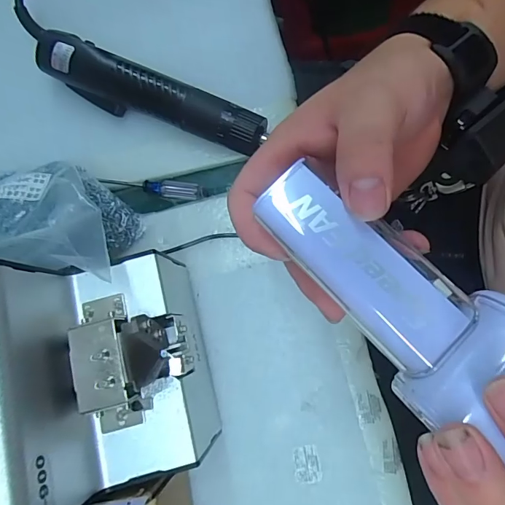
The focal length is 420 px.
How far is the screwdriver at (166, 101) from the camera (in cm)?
34.4
